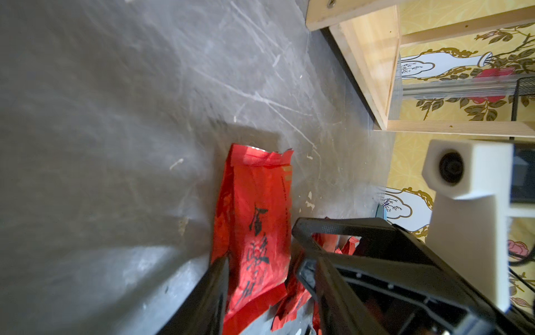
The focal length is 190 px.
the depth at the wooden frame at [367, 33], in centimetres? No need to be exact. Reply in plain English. The wooden frame at [367, 33] has a depth from the camera of 21 cm.
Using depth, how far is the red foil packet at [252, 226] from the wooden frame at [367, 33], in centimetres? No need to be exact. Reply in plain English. The direct distance between the red foil packet at [252, 226] and the wooden frame at [367, 33] works out to 23 cm.
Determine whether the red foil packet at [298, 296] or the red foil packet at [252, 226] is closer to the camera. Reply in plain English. In the comparison between the red foil packet at [298, 296] and the red foil packet at [252, 226], the closer to the camera is the red foil packet at [252, 226].
